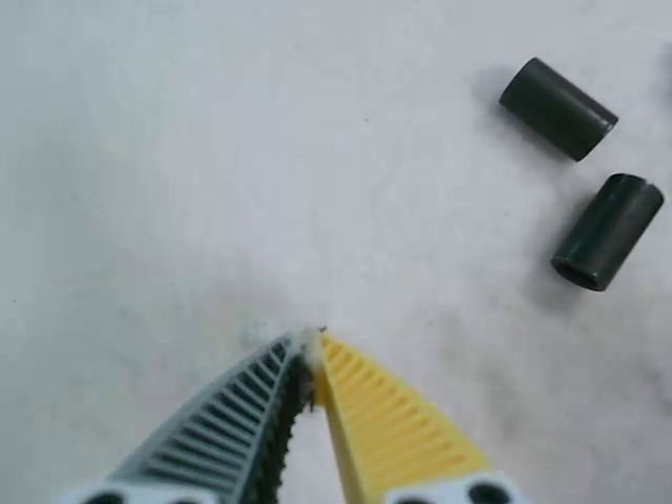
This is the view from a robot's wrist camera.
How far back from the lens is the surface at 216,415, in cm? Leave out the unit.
9.6
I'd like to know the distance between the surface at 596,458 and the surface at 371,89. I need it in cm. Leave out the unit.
14.7
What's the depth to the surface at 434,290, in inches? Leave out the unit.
6.4
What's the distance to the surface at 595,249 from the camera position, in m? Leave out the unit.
0.144
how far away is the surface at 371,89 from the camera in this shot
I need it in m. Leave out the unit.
0.180
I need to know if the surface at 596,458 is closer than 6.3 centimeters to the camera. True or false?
False
